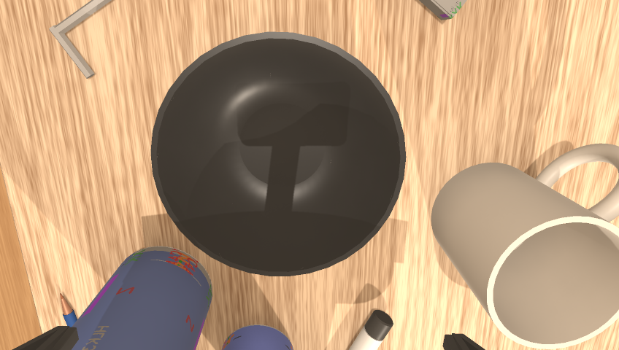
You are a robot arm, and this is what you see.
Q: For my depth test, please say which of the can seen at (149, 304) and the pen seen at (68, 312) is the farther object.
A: pen
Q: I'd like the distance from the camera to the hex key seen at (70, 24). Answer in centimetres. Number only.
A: 23.2
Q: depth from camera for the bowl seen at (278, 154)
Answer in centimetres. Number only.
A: 25.9
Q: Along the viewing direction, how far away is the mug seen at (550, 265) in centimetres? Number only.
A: 25.3
